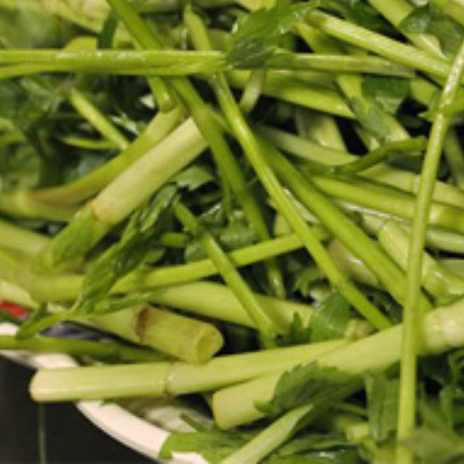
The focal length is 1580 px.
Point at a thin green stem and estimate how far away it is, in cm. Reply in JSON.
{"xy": [278, 189], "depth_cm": 27.6}
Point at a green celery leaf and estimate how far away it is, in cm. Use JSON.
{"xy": [123, 252], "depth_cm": 28.4}
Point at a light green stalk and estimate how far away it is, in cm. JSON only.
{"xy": [433, 332], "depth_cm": 25.8}
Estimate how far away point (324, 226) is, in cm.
28.2
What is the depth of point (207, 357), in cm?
28.0
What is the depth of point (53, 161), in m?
0.329
